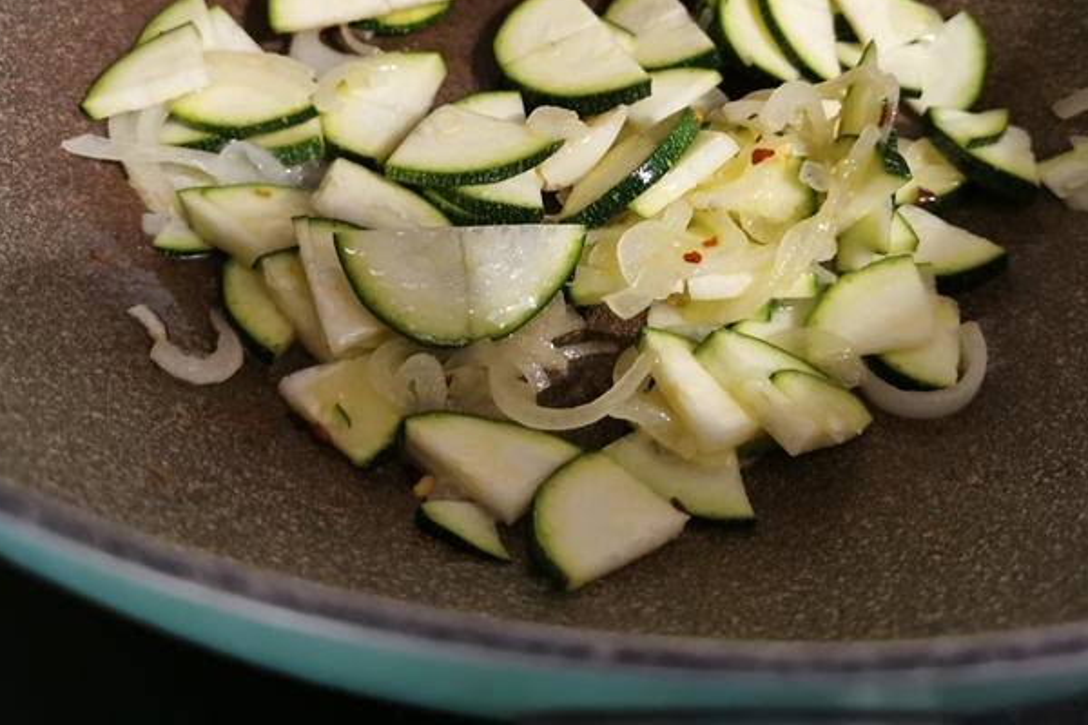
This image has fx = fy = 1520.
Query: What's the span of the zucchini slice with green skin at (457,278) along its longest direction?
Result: 4.3 cm
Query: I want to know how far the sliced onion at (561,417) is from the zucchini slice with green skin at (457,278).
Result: 3.3 cm
